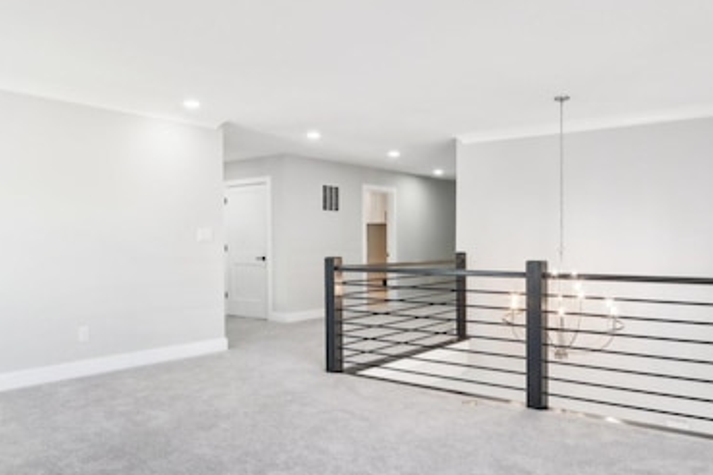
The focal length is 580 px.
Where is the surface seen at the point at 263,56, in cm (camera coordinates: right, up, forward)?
(-62, 121, 386)

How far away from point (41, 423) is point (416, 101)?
12.4 feet

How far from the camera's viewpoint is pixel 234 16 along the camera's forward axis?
3.16 metres

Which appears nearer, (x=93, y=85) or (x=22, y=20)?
(x=22, y=20)

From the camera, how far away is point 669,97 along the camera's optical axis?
507 cm

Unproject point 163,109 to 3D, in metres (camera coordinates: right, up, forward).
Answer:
(-1.77, 1.18, 5.25)

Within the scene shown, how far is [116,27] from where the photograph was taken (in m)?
3.30

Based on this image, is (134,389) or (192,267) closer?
(134,389)

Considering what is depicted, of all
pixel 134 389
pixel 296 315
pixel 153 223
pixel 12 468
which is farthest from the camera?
pixel 296 315

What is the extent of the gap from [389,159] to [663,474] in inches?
251

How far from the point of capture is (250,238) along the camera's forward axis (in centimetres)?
830

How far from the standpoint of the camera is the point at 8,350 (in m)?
4.43

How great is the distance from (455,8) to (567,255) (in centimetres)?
383

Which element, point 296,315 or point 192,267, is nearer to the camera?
point 192,267

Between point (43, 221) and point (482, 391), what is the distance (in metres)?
4.54

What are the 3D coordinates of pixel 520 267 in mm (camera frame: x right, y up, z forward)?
(1830, -334, 6572)

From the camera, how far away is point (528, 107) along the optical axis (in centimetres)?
545

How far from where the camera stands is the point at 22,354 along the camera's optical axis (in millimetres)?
4511

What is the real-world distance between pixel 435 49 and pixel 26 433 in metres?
3.46

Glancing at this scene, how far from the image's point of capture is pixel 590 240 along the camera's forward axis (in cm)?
612

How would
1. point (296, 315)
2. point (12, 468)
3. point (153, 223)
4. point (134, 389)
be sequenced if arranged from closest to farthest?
point (12, 468) < point (134, 389) < point (153, 223) < point (296, 315)

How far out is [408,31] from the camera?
346 cm

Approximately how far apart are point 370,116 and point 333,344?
2.27m
